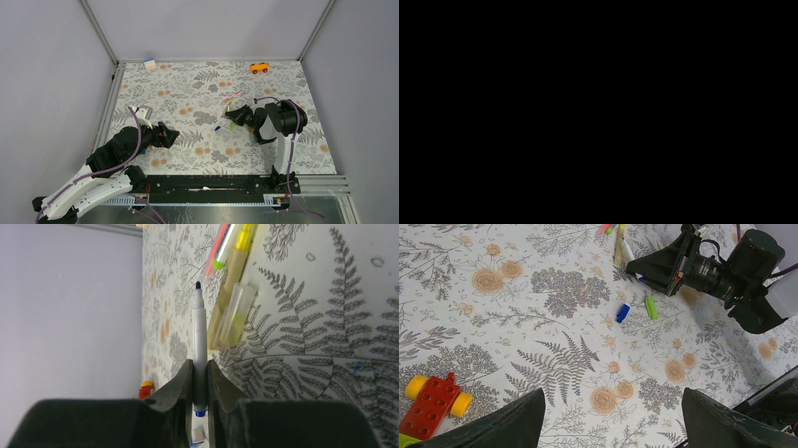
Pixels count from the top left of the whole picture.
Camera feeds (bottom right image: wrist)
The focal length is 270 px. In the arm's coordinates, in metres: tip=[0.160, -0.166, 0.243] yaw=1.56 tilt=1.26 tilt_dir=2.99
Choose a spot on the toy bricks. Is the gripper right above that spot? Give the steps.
Toy bricks: pixel (431, 405)
Spot straight below the gripper: (539, 433)
Error right in the picture ~ -0.121 m
Error up in the picture ~ 0.021 m
Picture right, in the arm's axes = (cos(yaw), sin(yaw)) = (cos(1.56), sin(1.56)) = (0.011, 1.000)
Picture up, in the arm's axes = (-sin(yaw), cos(yaw)) = (-1.000, 0.011)
Move = error right * picture right + error up * picture up = -0.121 * (0.011, 1.000) + 0.021 * (-1.000, 0.011) = (-0.022, -0.121) m
Goal = tip + move = (0.160, -0.166) + (-0.022, -0.121) = (0.138, -0.287) m
Distance to move = sqrt((-0.022)**2 + (-0.121)**2) = 0.123 m
Lined up (within 0.02 m)? 0.123 >= 0.02, so no
